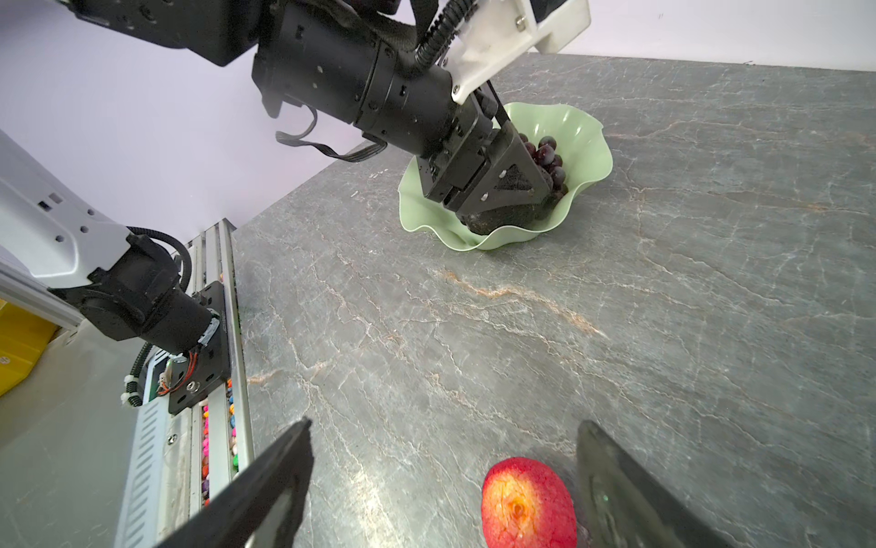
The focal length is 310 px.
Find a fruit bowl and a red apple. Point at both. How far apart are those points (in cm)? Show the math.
Fruit bowl: pixel (539, 120), depth ≈ 37.4 cm
Red apple: pixel (527, 510), depth ≈ 15.9 cm
Offset in the image plane ≈ 29.3 cm
Depth offset = 37.4 − 15.9 = 21.5 cm
Straight-line distance = √(offset in the image plane² + depth offset²) = √(29.3² + 21.5²) = 36.3 cm
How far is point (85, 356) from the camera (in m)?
0.50
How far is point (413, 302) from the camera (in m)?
0.33
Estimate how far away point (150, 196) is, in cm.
59.1
